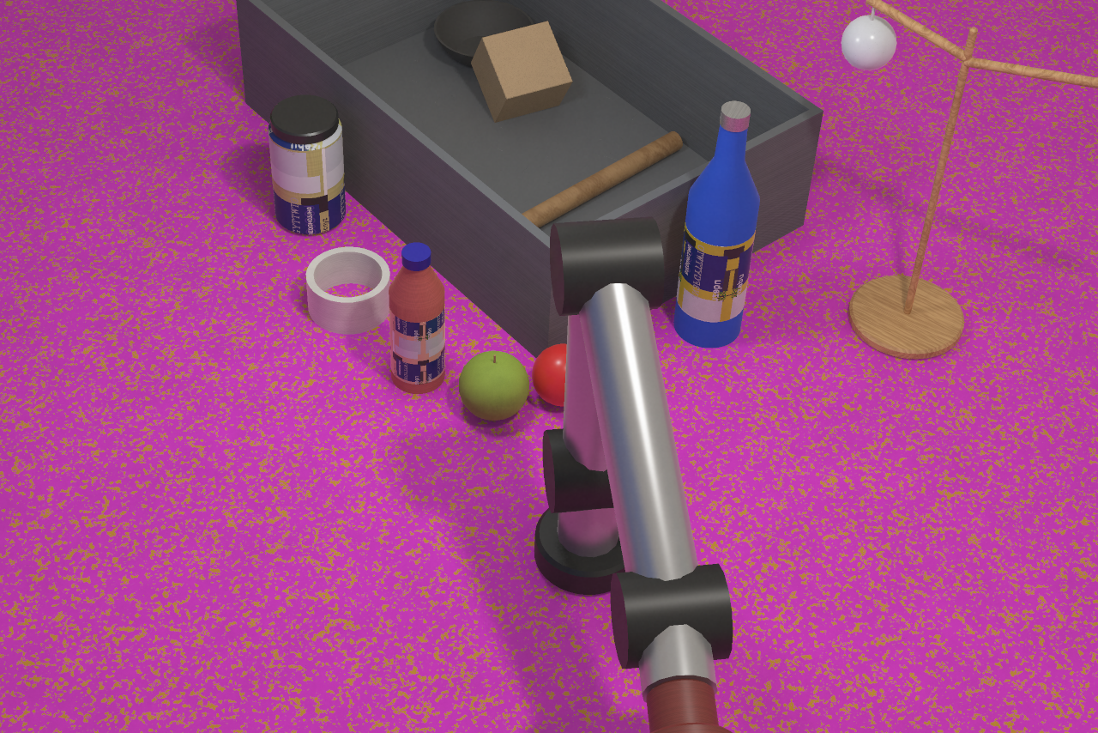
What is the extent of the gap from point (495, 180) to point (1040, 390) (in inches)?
27.23

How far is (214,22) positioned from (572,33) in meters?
0.483

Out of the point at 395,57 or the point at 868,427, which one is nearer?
the point at 868,427

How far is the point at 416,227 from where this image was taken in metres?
2.157

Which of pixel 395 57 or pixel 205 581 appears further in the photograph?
pixel 395 57

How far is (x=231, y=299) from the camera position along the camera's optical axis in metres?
2.117

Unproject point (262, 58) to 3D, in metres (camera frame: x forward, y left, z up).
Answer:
(2.281, 0.348, 0.374)

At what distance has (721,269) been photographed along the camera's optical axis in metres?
2.007

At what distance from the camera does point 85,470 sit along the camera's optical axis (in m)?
1.925

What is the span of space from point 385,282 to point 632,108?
0.491 metres

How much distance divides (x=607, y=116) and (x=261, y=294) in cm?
53.2

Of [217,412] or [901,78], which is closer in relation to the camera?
[217,412]

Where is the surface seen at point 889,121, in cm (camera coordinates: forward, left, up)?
(240.2, -43.7, 31.4)

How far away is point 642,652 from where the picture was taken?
151.4 cm

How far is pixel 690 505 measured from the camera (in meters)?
1.924

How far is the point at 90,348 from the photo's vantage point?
2.052 m

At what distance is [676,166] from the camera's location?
7.594ft

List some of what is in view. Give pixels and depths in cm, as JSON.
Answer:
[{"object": "box", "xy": [521, 71], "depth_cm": 231.1}]
